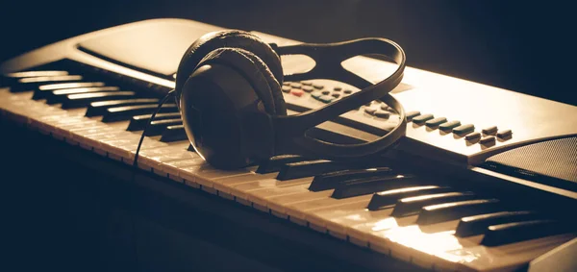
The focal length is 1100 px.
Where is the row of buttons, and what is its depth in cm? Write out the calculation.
Location: (460, 128)
Endpoints: (407, 115), (509, 138)
Apparent size = √((509 - 407)² + (138 - 115)²) = 105 px
True size ≈ 9.0 cm
Depth = focal length · true size / apparent size = 1100 · 9.0 / 105 = 94.3 cm
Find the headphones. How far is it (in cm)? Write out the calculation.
Location: (258, 105)
Endpoints: (177, 101), (390, 95)
Apparent size = √((390 - 177)² + (101 - 95)²) = 213 px
True size ≈ 17.8 cm
Depth = focal length · true size / apparent size = 1100 · 17.8 / 213 = 91.9 cm
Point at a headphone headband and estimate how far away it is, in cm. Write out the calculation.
Location: (345, 104)
Endpoints: (280, 153), (392, 41)
Apparent size = √((392 - 280)² + (153 - 41)²) = 158 px
True size ≈ 13.0 cm
Depth = focal length · true size / apparent size = 1100 · 13.0 / 158 = 90.5 cm
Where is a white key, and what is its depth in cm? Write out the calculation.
Location: (320, 205)
Endpoints: (286, 211), (371, 196)
Apparent size = √((371 - 286)² + (211 - 196)²) = 86 px
True size ≈ 6.8 cm
Depth = focal length · true size / apparent size = 1100 · 6.8 / 86 = 87.0 cm
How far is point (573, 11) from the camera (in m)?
1.048
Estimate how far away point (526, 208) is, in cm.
87.6
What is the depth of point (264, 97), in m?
0.906
